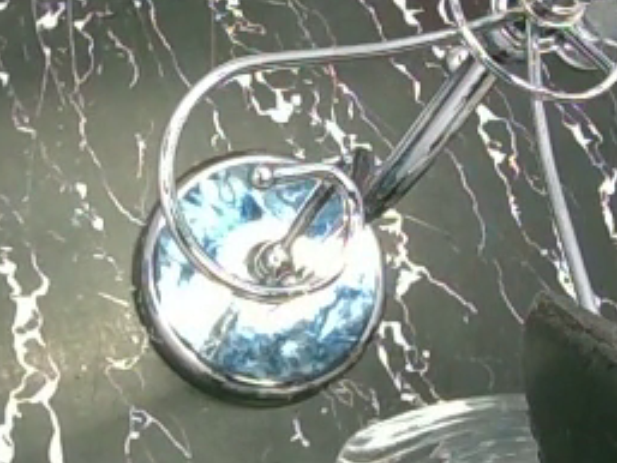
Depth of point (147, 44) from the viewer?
22.4 in

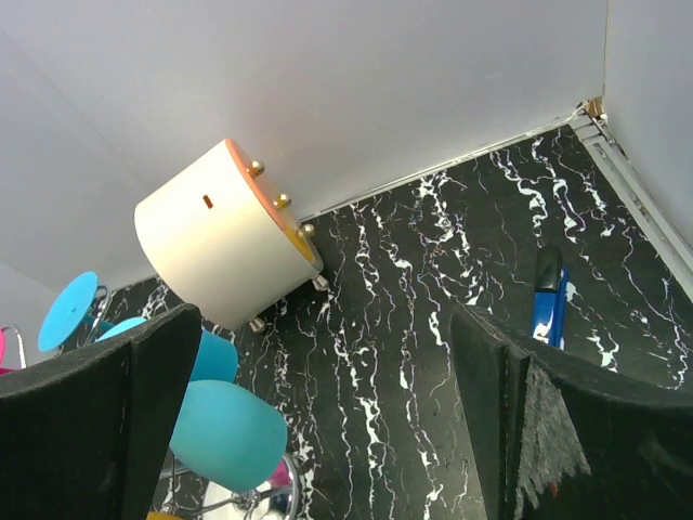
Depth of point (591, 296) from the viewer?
20.6 in

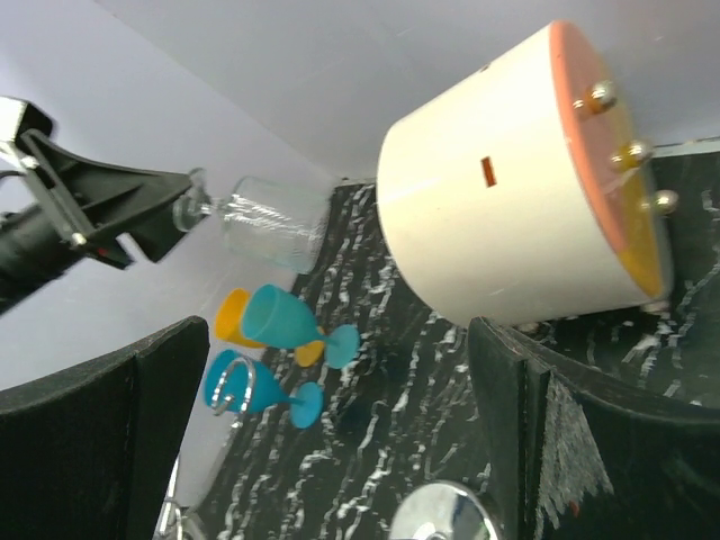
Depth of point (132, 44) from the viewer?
28.1 in

